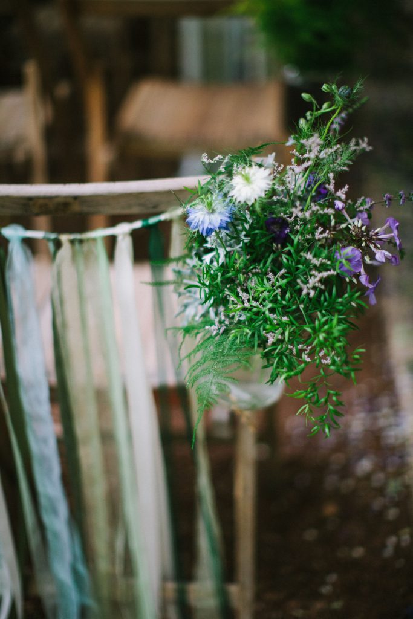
the blurred wooden furniture seen at <198, 118> z distance from camera: 1.751 meters
camera depth of the fern frond seen at <214, 369>: 0.798 meters
the mint green ribbon seen at <121, 424> distance from lens: 0.972 meters
